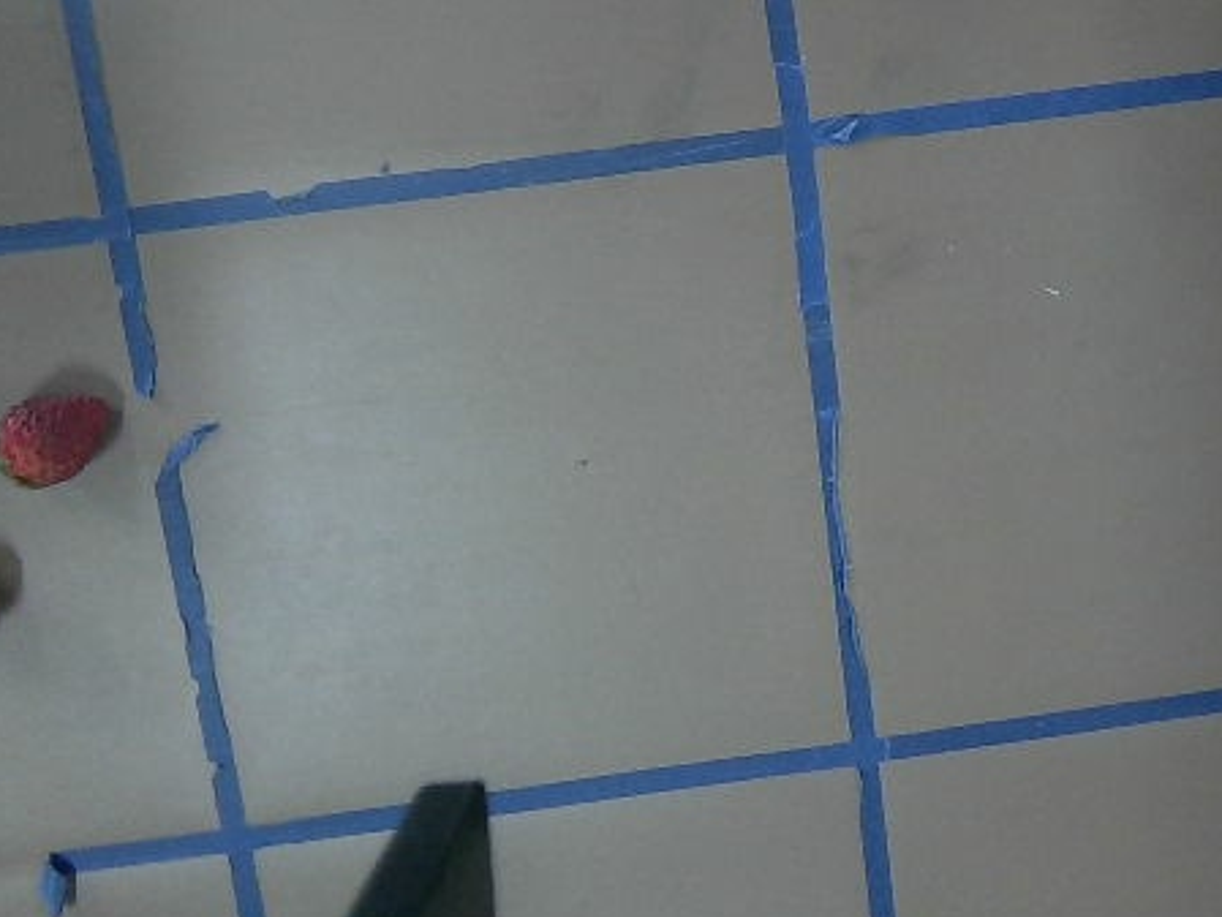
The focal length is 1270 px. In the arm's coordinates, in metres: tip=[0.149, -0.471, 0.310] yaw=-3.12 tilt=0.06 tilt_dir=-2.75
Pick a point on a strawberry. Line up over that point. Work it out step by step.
Strawberry: pixel (44, 439)
Going straight down, the gripper lands at: (763, 438)
Error right in the picture: about -0.248 m
Error up in the picture: about 0.011 m
Picture right, in the arm's axes = (cos(yaw), sin(yaw)) = (cos(-3.12), sin(-3.12)) = (-1.000, -0.022)
Picture up, in the arm's axes = (-sin(yaw), cos(yaw)) = (0.022, -1.000)
Move = error right * picture right + error up * picture up = -0.248 * (-1.000, -0.022) + 0.011 * (0.022, -1.000) = (0.248, -0.006) m
Target = tip + move = (0.149, -0.471) + (0.248, -0.006) = (0.397, -0.477) m
Length of the move = sqrt(0.248^2 + (-0.006)^2) = 0.248 m
Lined up to begin with (within 0.02 m)? 0.248 >= 0.02, so no
